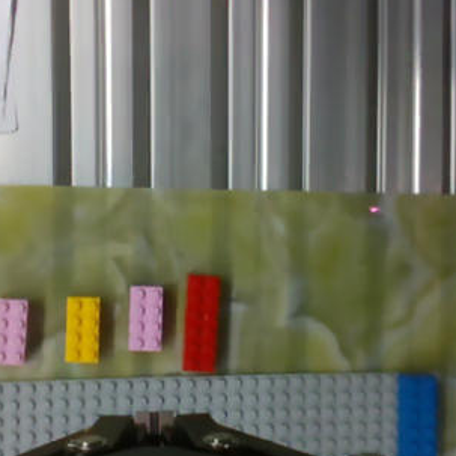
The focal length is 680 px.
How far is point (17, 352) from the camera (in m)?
0.303
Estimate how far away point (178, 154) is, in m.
0.318
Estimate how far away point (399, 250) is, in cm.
32.0
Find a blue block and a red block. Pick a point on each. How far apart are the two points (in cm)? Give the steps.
Blue block: at (416, 384), depth ~ 31.4 cm
Red block: at (202, 285), depth ~ 30.9 cm
Difference in the image plane ~ 10.9 cm
Depth difference = 31.4 - 30.9 = 0.5 cm
Straight-line distance = sqrt(difference in the image plane**2 + depth difference**2) = sqrt(10.9**2 + 0.5**2) = 10.9 cm
